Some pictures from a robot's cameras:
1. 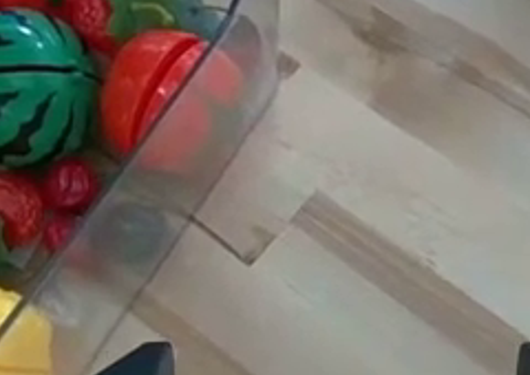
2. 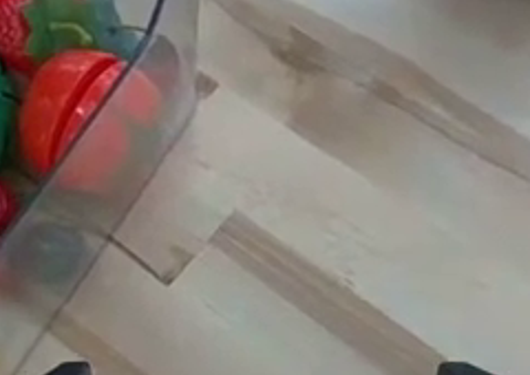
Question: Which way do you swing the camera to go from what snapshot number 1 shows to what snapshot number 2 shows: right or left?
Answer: right

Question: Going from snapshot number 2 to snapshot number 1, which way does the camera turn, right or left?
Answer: left

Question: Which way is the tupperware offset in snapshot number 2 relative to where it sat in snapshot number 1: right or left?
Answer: left

